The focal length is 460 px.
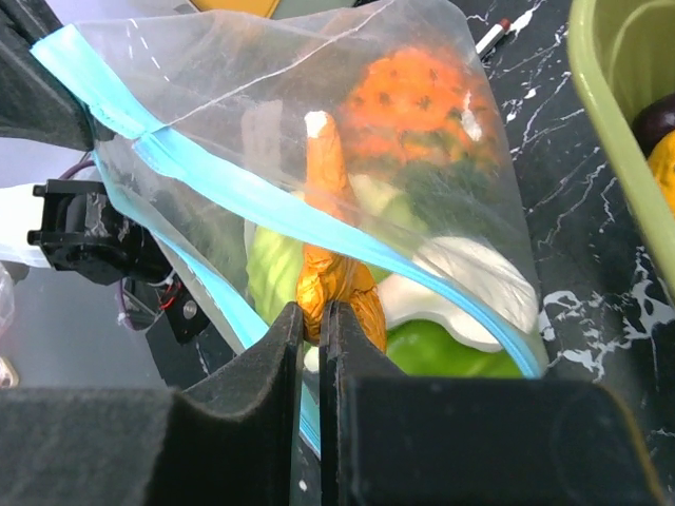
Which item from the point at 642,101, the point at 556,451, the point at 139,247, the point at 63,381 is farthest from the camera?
the point at 63,381

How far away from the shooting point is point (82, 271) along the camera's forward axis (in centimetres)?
42.4

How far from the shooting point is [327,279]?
0.144 metres

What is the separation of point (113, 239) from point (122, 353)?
18.9 centimetres

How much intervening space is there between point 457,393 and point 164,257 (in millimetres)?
483

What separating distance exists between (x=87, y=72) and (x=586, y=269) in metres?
0.296

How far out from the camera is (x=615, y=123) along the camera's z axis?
0.153 m

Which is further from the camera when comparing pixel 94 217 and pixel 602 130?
pixel 94 217

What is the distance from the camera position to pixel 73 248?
0.397 metres

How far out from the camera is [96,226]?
0.404 meters

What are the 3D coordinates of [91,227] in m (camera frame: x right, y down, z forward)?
(-0.217, -0.023, 0.403)

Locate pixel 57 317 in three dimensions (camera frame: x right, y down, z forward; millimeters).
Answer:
(-391, 91, 636)

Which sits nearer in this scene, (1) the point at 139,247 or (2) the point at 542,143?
(2) the point at 542,143

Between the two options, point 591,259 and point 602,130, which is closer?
point 602,130

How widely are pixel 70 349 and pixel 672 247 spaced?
2.172 feet

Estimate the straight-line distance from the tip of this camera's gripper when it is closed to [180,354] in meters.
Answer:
0.378

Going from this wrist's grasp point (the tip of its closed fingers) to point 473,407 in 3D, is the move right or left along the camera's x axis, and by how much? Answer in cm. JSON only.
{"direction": "right", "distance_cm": 1.7}

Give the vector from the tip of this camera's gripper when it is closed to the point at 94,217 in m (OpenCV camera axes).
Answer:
(-0.208, -0.050, 0.256)

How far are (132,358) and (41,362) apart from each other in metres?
0.204

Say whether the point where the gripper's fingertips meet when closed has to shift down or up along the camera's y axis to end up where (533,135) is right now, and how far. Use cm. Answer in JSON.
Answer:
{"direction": "up", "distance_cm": 10.7}

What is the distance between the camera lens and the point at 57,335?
2.051ft

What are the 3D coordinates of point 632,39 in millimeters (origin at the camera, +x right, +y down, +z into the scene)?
(134, -97, 205)

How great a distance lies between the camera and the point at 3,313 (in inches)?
27.89

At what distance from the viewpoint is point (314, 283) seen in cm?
14.0

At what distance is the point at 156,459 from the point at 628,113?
11.21 inches

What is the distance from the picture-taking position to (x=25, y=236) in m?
0.387

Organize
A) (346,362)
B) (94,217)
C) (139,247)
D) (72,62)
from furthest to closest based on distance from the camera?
(139,247)
(94,217)
(72,62)
(346,362)
